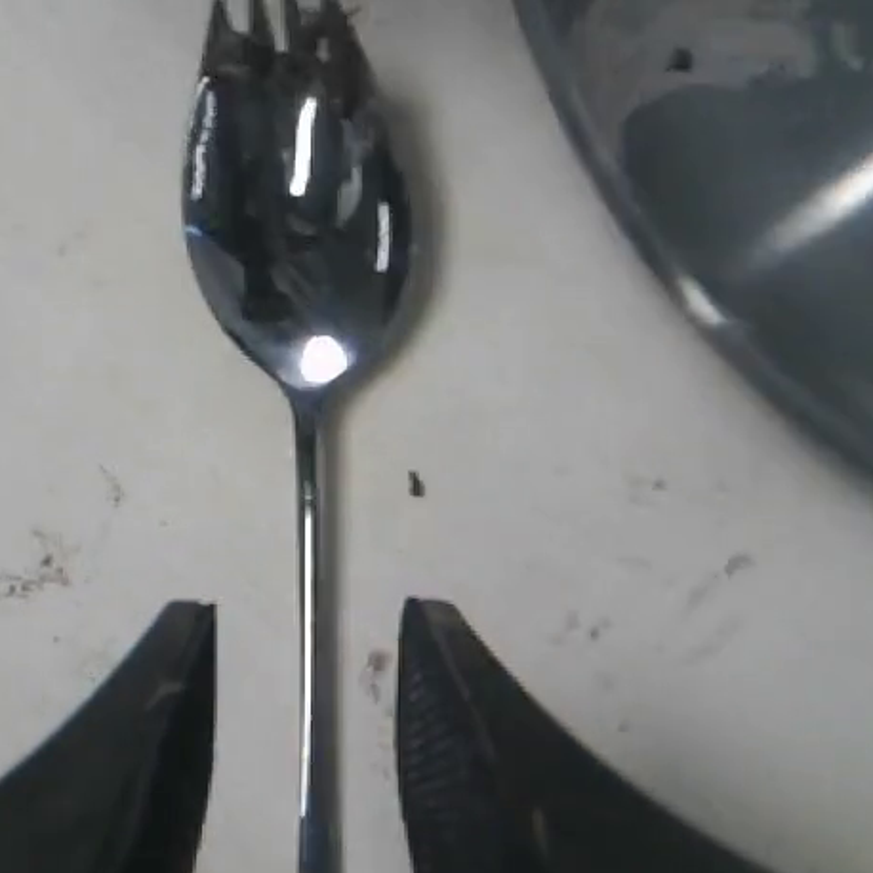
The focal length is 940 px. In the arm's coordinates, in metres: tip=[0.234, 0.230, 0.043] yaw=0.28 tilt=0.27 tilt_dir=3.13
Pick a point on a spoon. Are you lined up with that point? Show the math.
Spoon: at (292, 185)
Where the gripper would land: (384, 510)
Error right in the image: about -0.015 m
Error up in the image: about 0.057 m
Image right, in the arm's axes = (cos(yaw), sin(yaw)) = (cos(0.28), sin(0.28)) = (0.961, 0.276)
Image up, in the arm's axes = (-sin(yaw), cos(yaw)) = (-0.276, 0.961)
Move = error right * image right + error up * image up = -0.015 * (0.961, 0.276) + 0.057 * (-0.276, 0.961) = (-0.030, 0.051) m
New position = tip + move = (0.234, 0.230) + (-0.030, 0.051) = (0.204, 0.281) m
Length of the move = sqrt((-0.030)^2 + 0.051^2) = 0.059 m
Lined up (within 0.02 m)? 0.059 >= 0.02, so no
